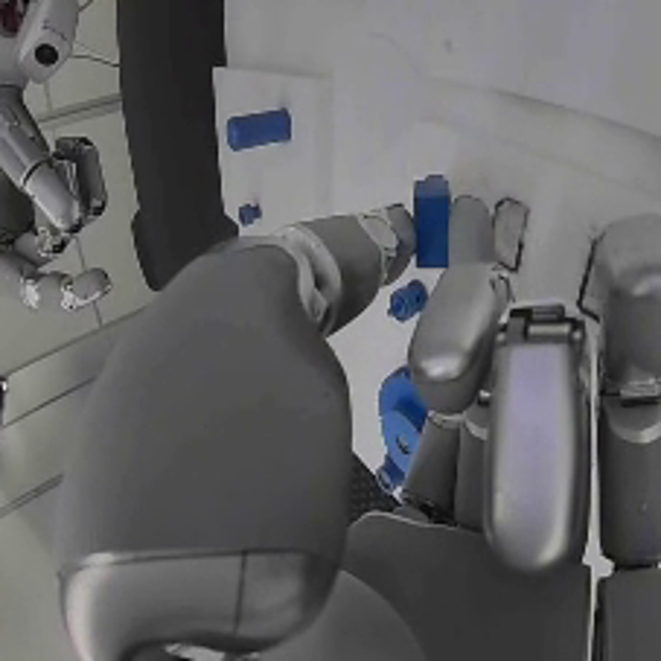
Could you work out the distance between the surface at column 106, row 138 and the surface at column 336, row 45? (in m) 1.590 m
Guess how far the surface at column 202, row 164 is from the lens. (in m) 0.414 m
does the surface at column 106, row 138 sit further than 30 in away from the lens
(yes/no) Yes
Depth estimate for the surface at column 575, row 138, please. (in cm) 10.4 cm
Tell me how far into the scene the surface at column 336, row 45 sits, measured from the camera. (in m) 0.181 m
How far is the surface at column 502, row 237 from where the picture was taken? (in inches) 5.1 in
